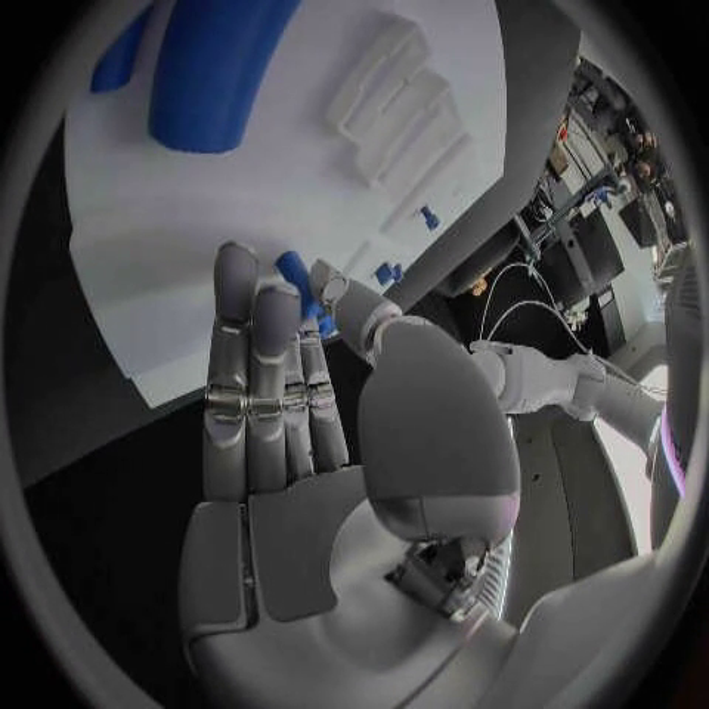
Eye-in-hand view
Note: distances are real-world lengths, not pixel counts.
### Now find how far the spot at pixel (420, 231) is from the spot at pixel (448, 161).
About 3.8 inches

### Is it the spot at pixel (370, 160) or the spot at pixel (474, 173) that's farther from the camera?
The spot at pixel (474, 173)

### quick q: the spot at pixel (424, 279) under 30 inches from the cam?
Yes

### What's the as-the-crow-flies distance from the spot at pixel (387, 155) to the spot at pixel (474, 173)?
About 5.6 inches

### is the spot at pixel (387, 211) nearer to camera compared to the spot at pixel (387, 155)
No

